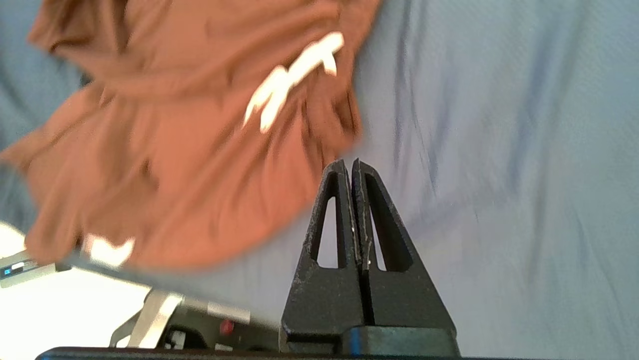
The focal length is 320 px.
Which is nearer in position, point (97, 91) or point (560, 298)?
point (560, 298)

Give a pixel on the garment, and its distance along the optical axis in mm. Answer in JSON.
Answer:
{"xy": [189, 149], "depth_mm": 370}

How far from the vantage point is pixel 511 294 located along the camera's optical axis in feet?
1.022

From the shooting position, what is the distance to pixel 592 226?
30.6 centimetres

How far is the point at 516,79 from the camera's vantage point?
13.49 inches

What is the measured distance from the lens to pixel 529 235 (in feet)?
1.040

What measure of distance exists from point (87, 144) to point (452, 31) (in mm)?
465

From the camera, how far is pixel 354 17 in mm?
358

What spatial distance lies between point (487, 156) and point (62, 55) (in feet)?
1.916

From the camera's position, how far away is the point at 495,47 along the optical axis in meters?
0.353

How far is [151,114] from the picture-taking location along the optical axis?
390mm

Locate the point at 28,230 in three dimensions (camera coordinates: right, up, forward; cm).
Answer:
(-40.5, -6.9, 43.5)

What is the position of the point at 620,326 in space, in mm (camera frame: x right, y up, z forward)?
(274, -133, 286)

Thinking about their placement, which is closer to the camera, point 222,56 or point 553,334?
point 553,334

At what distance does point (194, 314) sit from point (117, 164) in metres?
0.206

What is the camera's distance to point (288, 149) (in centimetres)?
33.9

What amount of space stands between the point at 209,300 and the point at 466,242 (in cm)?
29.8
